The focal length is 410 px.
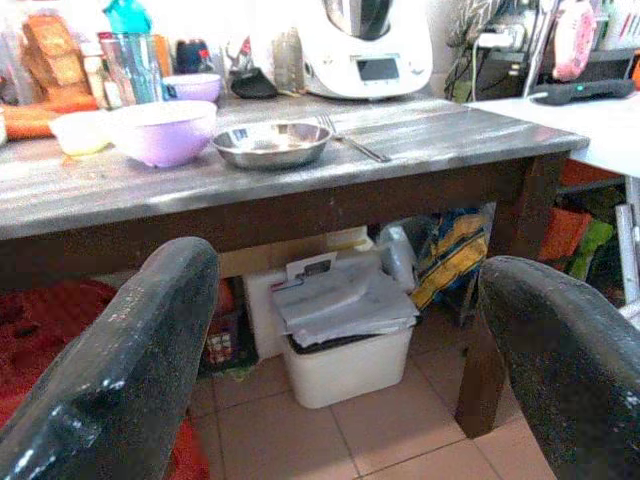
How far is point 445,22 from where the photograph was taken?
1.154 metres

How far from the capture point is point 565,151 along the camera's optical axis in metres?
0.600

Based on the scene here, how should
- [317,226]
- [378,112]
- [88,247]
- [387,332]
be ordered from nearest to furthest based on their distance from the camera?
[88,247] → [317,226] → [378,112] → [387,332]

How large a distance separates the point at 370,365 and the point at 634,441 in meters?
0.994

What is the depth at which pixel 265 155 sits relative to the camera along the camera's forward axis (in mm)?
456

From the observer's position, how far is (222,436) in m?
0.965

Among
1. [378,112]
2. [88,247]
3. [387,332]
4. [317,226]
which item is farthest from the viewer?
[387,332]

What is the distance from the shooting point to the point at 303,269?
104.1 cm

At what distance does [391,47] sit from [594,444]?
3.064 feet

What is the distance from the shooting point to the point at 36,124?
66.5cm

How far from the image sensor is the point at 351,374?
39.43 inches

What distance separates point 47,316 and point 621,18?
4.293ft

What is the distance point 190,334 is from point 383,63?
887 mm

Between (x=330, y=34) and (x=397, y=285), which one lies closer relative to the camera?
(x=330, y=34)

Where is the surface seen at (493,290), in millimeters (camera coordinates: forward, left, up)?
(95, -41, -12)

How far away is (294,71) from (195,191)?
2.271ft

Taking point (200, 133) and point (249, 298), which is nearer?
point (200, 133)

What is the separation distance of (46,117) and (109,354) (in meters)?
0.790

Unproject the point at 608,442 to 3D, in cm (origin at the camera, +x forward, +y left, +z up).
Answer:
(6.1, -4.4, -3.1)

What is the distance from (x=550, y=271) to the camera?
0.086 m

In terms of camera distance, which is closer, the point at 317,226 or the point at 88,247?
the point at 88,247

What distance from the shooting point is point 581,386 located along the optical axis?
66 mm

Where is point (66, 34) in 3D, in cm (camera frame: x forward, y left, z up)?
(80.8, 51.0, 41.3)
